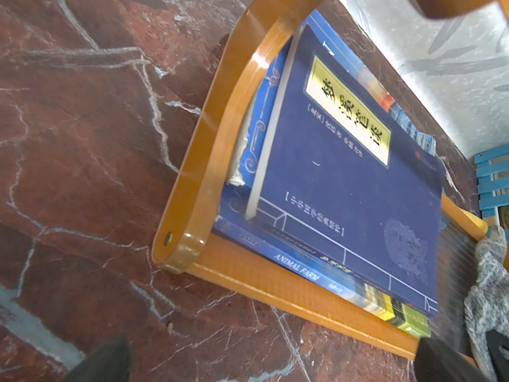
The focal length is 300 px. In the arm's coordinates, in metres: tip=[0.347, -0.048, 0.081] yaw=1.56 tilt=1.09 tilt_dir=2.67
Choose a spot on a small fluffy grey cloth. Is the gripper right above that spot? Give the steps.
Small fluffy grey cloth: at (504, 307)
Going straight down, the gripper lands at: (175, 349)
Offset right in the image ≈ 0.401 m
Offset up in the image ≈ 0.035 m
Image right, in the arm's axes = (cos(yaw), sin(yaw)) = (cos(1.56), sin(1.56)) = (0.011, 1.000)
Image up, in the arm's axes = (-sin(yaw), cos(yaw)) = (-1.000, 0.011)
Move = offset right × image right + offset up × image up = 0.401 × (0.011, 1.000) + 0.035 × (-1.000, 0.011) = (-0.031, 0.401) m
New position = tip + move = (0.347, -0.048) + (-0.031, 0.401) = (0.316, 0.353) m
Length of the move = √((-0.031)² + 0.401²) = 0.402 m
Lined up (within 0.02 m)? 0.402 ≥ 0.02, so no
